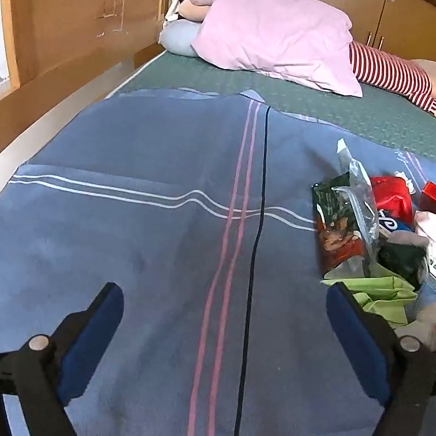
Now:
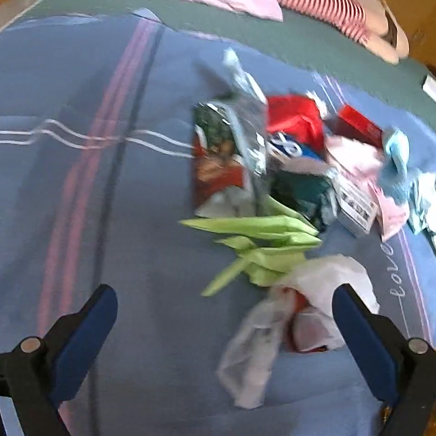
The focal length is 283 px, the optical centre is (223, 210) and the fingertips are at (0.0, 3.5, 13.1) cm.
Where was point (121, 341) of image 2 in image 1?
[265, 378]
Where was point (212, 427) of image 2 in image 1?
out of view
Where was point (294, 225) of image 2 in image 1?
[399, 283]
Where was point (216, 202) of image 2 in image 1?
[338, 268]
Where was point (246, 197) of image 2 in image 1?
[361, 263]
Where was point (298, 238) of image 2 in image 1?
[402, 293]
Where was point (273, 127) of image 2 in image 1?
[376, 206]
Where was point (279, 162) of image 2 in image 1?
[382, 235]
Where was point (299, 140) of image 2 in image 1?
[393, 215]
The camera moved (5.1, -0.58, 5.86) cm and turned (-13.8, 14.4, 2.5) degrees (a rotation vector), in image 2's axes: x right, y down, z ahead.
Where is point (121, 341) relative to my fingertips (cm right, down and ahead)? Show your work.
Same point in image 1: (265, 378)
Lens distortion: too large to triangulate
Depth by eye ≈ 15.3 cm
Right of the camera ≈ -6.3 cm
Down from the camera ≈ 8.1 cm
From the fingertips = (right, down, depth) − fingertips = (-6.3, 8.1, 15.3) − (0.0, 3.5, 13.1) = (-6.3, 4.6, 2.2) cm
Between the fingers? no
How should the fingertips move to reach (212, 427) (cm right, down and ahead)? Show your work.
Same point in image 1: out of view, so can't triangulate
Depth by eye ≈ 13.8 cm
Right of the camera ≈ -0.7 cm
Down from the camera ≈ 13.5 cm
From the fingertips = (right, down, depth) − fingertips = (-0.7, 13.5, 13.8) − (0.0, 3.5, 13.1) = (-0.7, 10.0, 0.7) cm
Between the fingers? no
